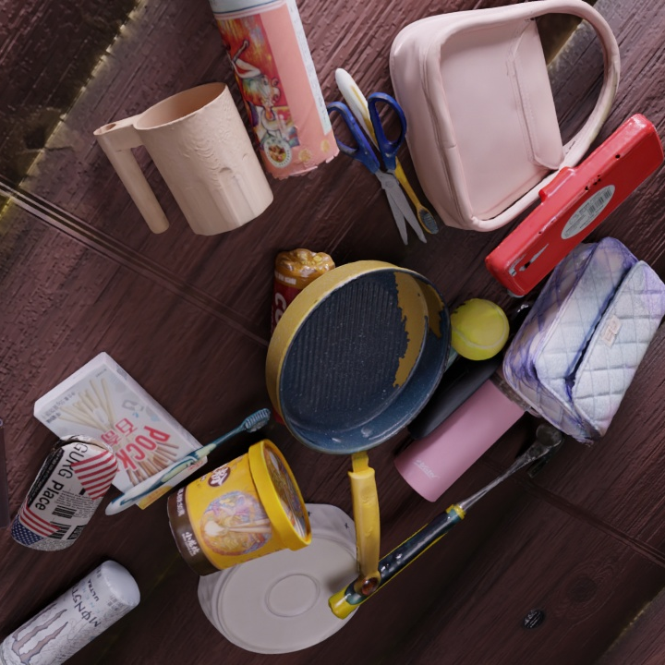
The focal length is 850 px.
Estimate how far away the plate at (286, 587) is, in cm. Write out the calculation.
Edge pixels: (207, 619), (352, 520)
True size across the view ≈ 20.3 cm
Size in the image = √((352 - 207)² + (619 - 520)²) = 176 px
Depth = focal length × true size / size in the image = 850 × 20.3 / 176 = 98.0 cm
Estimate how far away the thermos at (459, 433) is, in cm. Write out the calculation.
Edge pixels: (409, 486), (509, 387)
True size across the view ≈ 15.7 cm
Size in the image = √((509 - 409)² + (486 - 387)²) = 141 px
Depth = focal length × true size / size in the image = 850 × 15.7 / 141 = 94.6 cm
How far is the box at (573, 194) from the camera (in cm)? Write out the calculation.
Edge pixels: (495, 278), (653, 125)
True size across the view ≈ 21.9 cm
Size in the image = √((653 - 495)² + (278 - 125)²) = 220 px
Depth = focal length × true size / size in the image = 850 × 21.9 / 220 = 84.6 cm
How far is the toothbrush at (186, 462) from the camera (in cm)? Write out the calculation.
Edge pixels: (106, 513), (271, 412)
True size across the view ≈ 19.4 cm
Size in the image = √((271 - 106)² + (513 - 412)²) = 193 px
Depth = focal length × true size / size in the image = 850 × 19.4 / 193 = 85.4 cm
